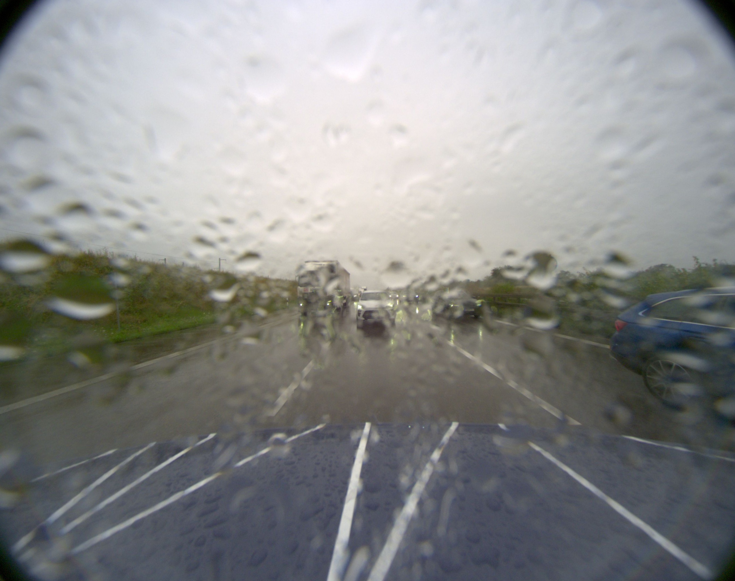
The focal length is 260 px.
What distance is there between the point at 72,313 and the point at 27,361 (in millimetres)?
5989

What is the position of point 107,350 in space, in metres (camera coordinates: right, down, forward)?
(-8.74, 1.90, 8.63)

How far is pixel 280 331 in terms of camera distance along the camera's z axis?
1122cm

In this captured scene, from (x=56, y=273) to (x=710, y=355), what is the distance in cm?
2196

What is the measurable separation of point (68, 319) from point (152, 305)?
5.00 metres

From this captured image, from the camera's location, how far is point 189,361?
6651mm

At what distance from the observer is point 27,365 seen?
6694mm

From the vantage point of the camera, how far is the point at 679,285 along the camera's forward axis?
6.15 m

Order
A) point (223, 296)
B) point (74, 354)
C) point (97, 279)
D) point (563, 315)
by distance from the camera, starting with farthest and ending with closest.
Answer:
point (223, 296) → point (97, 279) → point (563, 315) → point (74, 354)

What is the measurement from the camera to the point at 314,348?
7.65m

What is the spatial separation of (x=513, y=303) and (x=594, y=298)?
22.1 feet

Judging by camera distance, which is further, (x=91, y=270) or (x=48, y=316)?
(x=91, y=270)

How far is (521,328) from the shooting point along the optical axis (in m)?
11.5

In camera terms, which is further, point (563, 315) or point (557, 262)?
point (557, 262)

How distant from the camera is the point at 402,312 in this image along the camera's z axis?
19.1m

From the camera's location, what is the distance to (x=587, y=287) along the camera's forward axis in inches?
341

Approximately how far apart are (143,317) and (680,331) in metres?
19.7

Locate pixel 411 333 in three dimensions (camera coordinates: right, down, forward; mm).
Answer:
(1586, 1522, 9754)

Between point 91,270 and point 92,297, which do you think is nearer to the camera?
point 92,297

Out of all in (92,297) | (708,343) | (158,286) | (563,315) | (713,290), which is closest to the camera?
(708,343)

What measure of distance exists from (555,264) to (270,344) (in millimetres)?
12790

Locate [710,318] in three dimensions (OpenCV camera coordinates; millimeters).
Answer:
(5052, 373, 3819)

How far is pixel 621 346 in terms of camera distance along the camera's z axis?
146 inches
